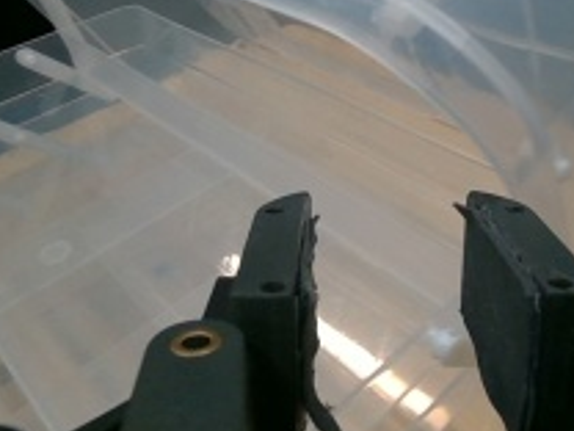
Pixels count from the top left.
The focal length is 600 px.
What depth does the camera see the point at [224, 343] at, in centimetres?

6.8 centimetres

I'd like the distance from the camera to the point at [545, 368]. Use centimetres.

7.4 centimetres

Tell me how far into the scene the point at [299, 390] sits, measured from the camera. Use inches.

3.0 inches

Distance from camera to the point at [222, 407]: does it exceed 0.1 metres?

no

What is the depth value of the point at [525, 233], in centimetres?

8.8 centimetres

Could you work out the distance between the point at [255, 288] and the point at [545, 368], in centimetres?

3.8 centimetres

